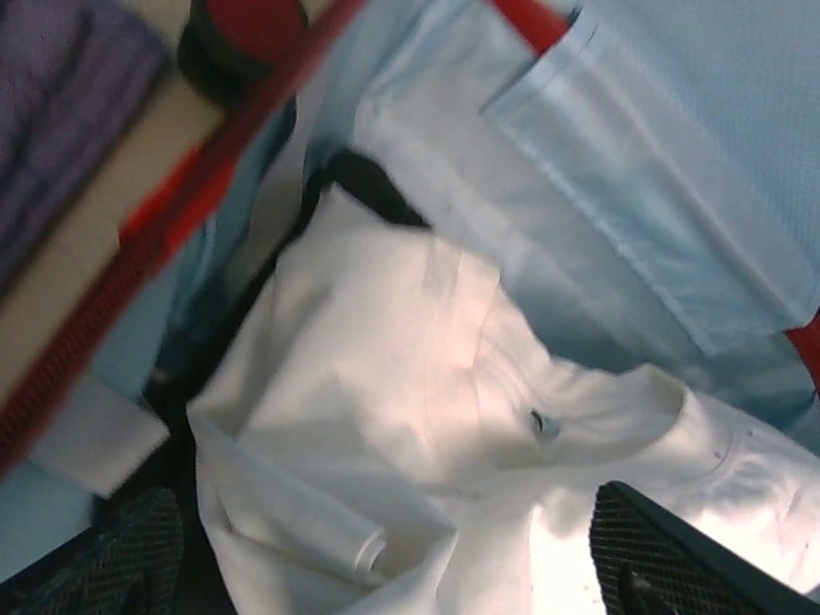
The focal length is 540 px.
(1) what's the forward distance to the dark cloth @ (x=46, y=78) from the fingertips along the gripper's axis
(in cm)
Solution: 17.0 centimetres
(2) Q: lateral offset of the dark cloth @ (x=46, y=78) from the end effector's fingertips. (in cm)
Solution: 14.0 centimetres left
